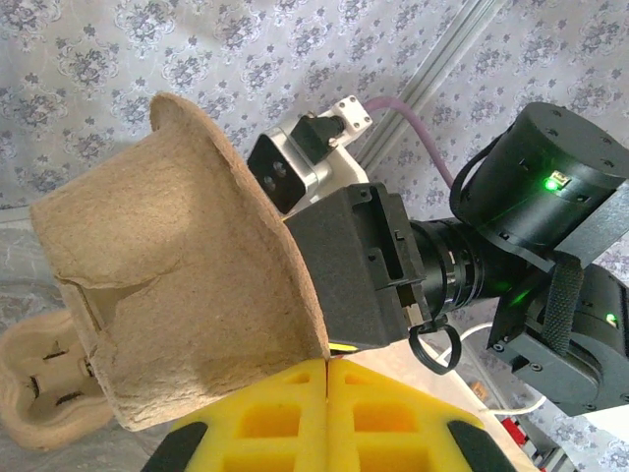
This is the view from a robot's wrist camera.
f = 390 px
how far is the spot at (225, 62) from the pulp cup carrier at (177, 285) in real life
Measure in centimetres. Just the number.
51.6
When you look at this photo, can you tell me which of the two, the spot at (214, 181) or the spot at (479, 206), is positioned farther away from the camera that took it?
spot at (479, 206)
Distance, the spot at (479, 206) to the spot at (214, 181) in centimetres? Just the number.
14.6
